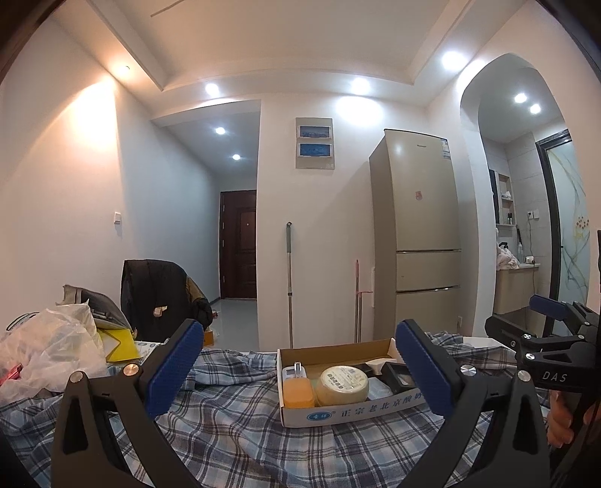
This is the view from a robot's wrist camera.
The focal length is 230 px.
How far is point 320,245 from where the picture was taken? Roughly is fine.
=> 179 centimetres
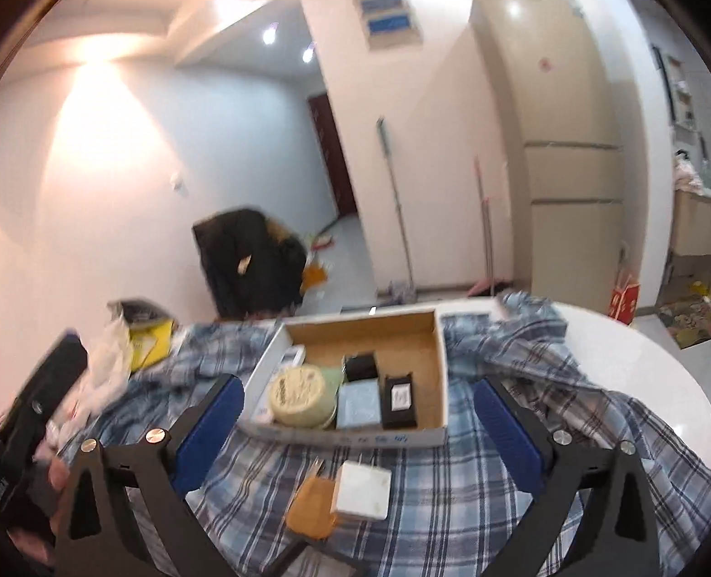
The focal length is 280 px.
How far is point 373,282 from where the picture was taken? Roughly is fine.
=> 226 centimetres
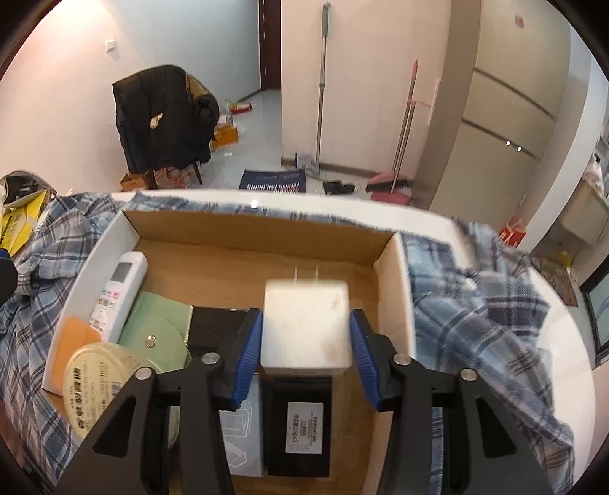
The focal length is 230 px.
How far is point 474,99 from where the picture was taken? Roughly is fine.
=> 59 centimetres
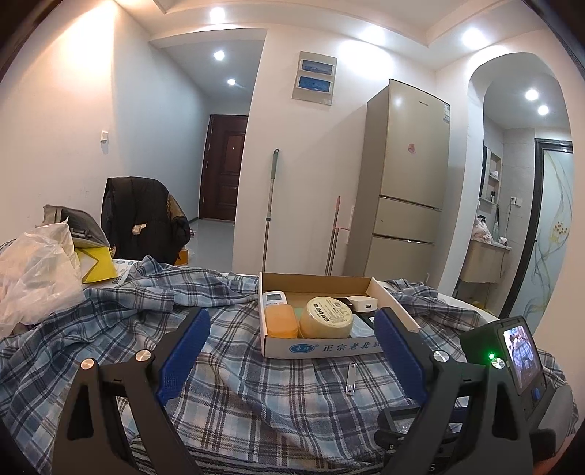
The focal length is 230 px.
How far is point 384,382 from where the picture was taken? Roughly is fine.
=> 23 centimetres
